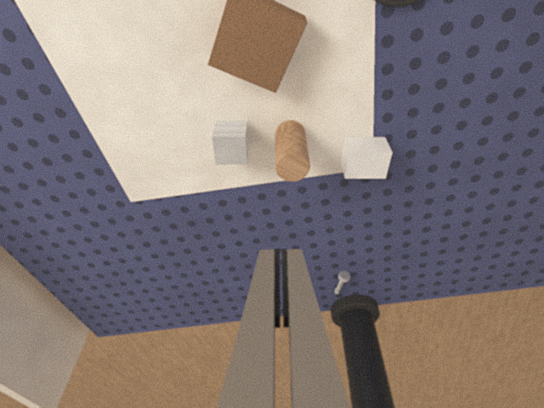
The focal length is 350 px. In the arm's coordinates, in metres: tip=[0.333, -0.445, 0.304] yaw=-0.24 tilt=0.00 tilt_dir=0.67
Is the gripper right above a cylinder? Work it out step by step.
Cylinder: pixel (291, 151)
Spot straight below the gripper: (276, 63)
Offset right in the picture: about 0.014 m
Offset up in the picture: about -0.075 m
Picture right, in the arm's axes = (cos(yaw), sin(yaw)) = (cos(-0.24), sin(-0.24)) = (0.971, -0.238)
Picture up, in the arm's axes = (-sin(yaw), cos(yaw)) = (0.238, 0.971)
Move = offset right * picture right + offset up * picture up = 0.014 * (0.971, -0.238) + (-0.075) * (0.238, 0.971) = (-0.004, -0.076) m
New position = tip + move = (0.333, -0.445) + (-0.004, -0.076) = (0.329, -0.521) m
Distance to move = sqrt((-0.004)^2 + (-0.076)^2) = 0.076 m
Lined up (within 0.02 m)? 0.076 >= 0.02, so no
